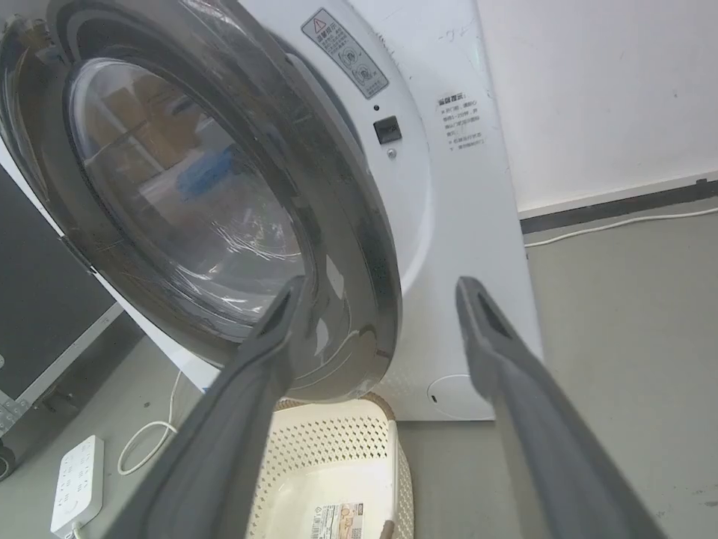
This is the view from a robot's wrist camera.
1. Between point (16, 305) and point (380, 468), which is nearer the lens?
point (380, 468)
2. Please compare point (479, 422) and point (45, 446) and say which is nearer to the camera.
point (479, 422)
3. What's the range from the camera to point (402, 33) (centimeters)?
27.9
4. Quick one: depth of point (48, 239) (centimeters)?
106.0
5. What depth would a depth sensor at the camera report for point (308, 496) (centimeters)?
59.9
